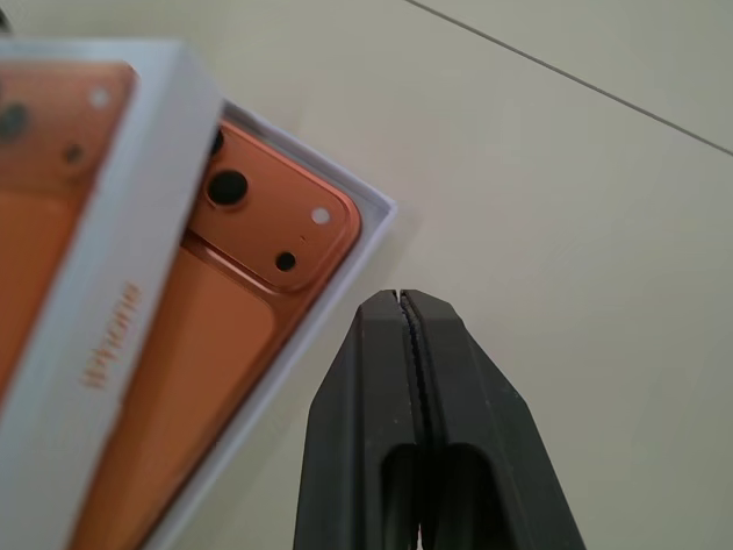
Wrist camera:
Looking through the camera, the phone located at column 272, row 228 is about 0.16m away.
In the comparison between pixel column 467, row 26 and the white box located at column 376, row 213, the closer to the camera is the white box located at column 376, row 213.
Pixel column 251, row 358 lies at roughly 0.15m from the camera.
